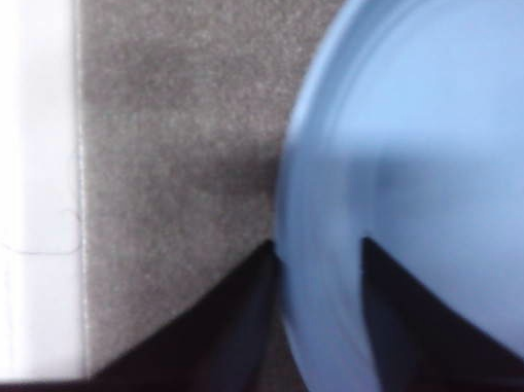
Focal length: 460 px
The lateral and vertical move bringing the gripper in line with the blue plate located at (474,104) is 0.045 m to the right and 0.034 m up.
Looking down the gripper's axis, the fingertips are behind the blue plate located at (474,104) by 0.026 m.
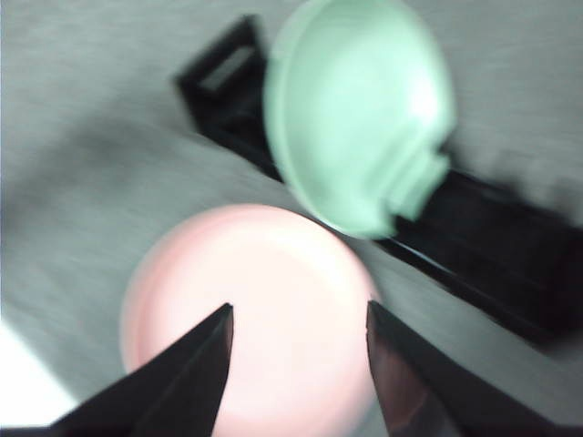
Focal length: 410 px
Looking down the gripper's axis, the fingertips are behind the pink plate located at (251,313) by 0.205 m.
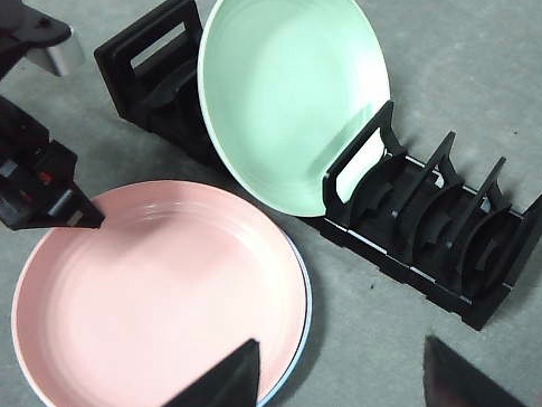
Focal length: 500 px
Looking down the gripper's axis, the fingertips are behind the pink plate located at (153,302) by 0.251 m.
